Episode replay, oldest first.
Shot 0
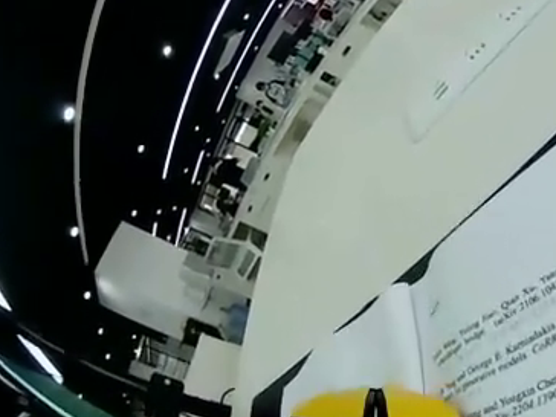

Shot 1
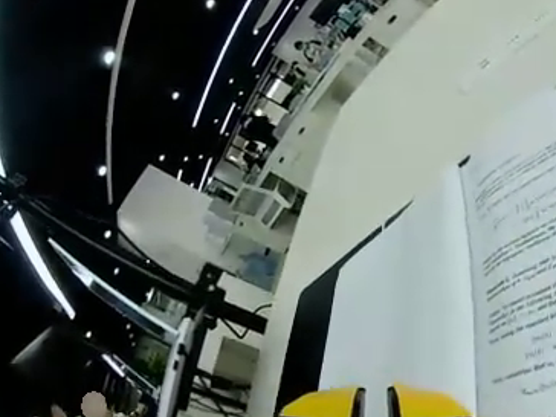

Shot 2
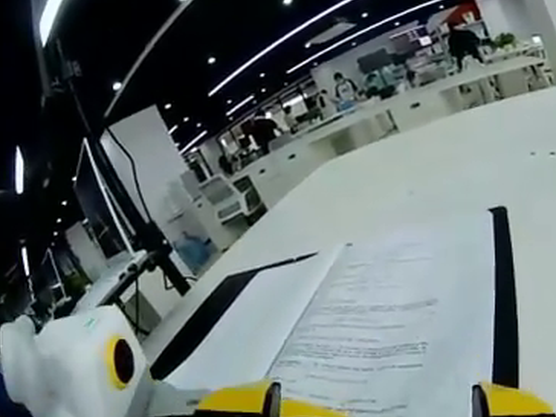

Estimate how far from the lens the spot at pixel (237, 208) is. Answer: about 3373 mm
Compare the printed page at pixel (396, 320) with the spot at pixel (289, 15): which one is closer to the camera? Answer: the printed page at pixel (396, 320)
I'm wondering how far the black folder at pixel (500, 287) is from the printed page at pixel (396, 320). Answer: about 86 mm
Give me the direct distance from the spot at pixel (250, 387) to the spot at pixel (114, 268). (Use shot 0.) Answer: about 4402 mm
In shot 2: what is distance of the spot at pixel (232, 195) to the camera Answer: about 3350 mm
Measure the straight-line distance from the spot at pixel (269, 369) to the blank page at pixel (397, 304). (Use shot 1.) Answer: about 289 mm
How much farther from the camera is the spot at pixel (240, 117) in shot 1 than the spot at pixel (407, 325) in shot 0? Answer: 5613 mm
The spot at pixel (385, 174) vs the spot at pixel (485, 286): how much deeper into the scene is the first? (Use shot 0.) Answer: about 163 mm
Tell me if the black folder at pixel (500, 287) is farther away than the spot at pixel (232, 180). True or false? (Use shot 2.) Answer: false
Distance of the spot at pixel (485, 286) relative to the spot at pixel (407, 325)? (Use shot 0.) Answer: about 46 mm
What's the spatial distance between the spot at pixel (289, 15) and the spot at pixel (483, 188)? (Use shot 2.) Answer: about 5201 mm
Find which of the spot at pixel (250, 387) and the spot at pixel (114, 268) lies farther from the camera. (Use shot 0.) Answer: the spot at pixel (114, 268)
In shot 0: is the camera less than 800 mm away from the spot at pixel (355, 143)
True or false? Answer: true
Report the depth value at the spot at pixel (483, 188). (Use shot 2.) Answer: about 348 mm
